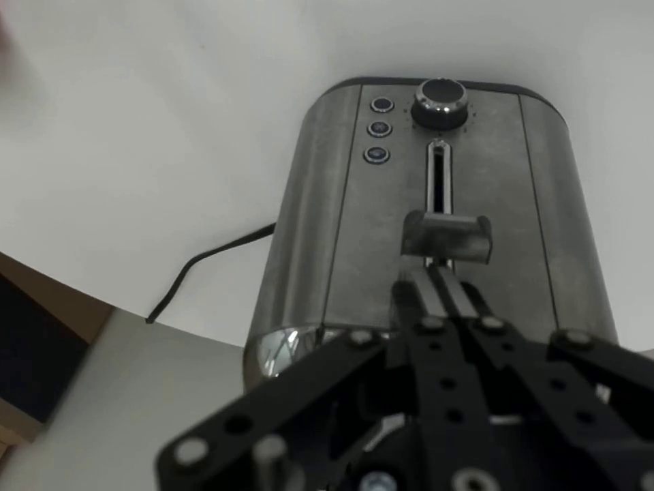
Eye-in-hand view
**Question:** Is the spot at (x=424, y=116) further away from the camera than the spot at (x=501, y=341)?
**Answer:** yep

**Question:** Of the spot at (x=242, y=232) and the spot at (x=484, y=144), which sits deeper in the scene?
**Answer:** spot at (x=242, y=232)

**Question:** Measure the spot at (x=505, y=86) to the spot at (x=633, y=316), straight line. Use cm. Leave out the unit.
**Answer:** 23.4

**Question:** Less than 10 cm between the lens and the spot at (x=505, y=86)?
**Answer:** nope

**Question:** Find the depth of the spot at (x=633, y=316). Use cm. Leave out the unit.
**Answer:** 38.5

**Question:** What's the depth of the spot at (x=388, y=153) in this frame in cm? Leave out the unit.
**Answer:** 24.0

**Question:** need distance the spot at (x=388, y=153) to the spot at (x=484, y=144)
Use cm. Leave out the unit.
**Answer:** 4.6

**Question:** Kindly provide the distance between the spot at (x=424, y=116) and the spot at (x=242, y=232). Use cm. Leave out the unit.
**Answer:** 19.4

